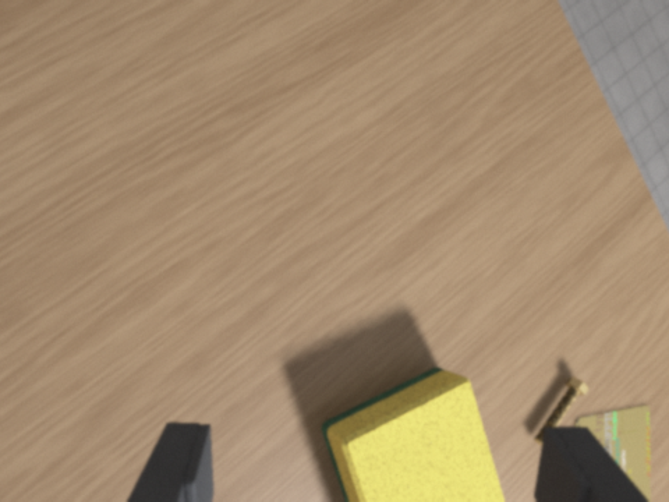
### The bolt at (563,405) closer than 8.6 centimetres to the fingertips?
No

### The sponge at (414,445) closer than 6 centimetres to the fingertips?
No

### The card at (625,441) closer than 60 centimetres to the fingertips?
Yes

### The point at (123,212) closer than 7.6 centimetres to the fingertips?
No

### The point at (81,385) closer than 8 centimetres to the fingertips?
No

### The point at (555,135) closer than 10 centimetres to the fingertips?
No

